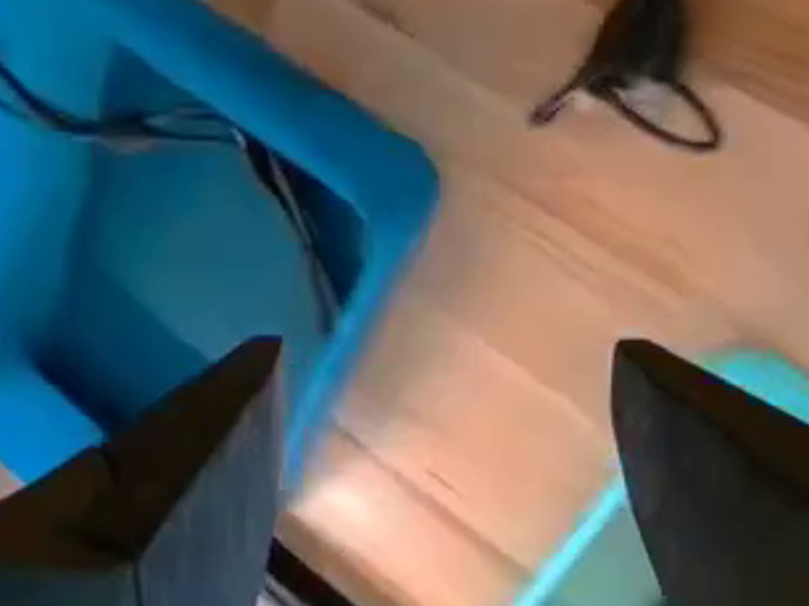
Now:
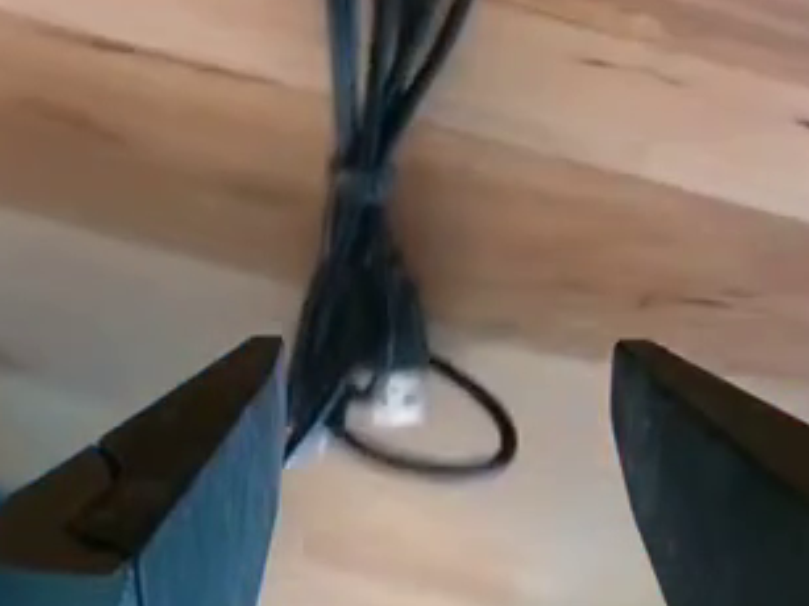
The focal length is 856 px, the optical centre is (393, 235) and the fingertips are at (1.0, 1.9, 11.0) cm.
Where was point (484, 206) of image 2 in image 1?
out of view
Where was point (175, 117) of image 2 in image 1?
out of view
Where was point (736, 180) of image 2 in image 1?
out of view
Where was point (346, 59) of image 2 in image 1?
out of view
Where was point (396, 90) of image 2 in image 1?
out of view
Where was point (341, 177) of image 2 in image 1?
out of view
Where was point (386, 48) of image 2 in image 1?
out of view
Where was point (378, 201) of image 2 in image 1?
out of view
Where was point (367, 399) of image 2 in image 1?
[625, 94]
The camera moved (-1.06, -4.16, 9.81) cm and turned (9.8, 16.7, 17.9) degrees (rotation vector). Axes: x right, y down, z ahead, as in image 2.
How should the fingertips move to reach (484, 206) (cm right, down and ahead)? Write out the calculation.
Same point in image 1: out of view, so can't triangulate
Depth by eye ≈ 18.5 cm
Right of the camera = (x - centre x) * depth / focal length = (484 - 393) * 18.5 / 856 = 2.0 cm
Down from the camera = (y - centre y) * depth / focal length = (206 - 235) * 18.5 / 856 = -0.6 cm
From the fingertips = (right, down, depth) - fingertips = (2.0, -0.6, 18.5) - (1.0, 1.9, 11.0) = (1.0, -2.5, 7.5) cm
Between the fingers? no
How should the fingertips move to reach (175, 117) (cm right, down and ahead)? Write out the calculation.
Same point in image 1: out of view, so can't triangulate
Depth by eye ≈ 18.9 cm
Right of the camera = (x - centre x) * depth / focal length = (175 - 393) * 18.9 / 856 = -4.8 cm
Down from the camera = (y - centre y) * depth / focal length = (117 - 235) * 18.9 / 856 = -2.6 cm
From the fingertips = (right, down, depth) - fingertips = (-4.8, -2.6, 18.9) - (1.0, 1.9, 11.0) = (-5.8, -4.5, 7.9) cm
Between the fingers? no
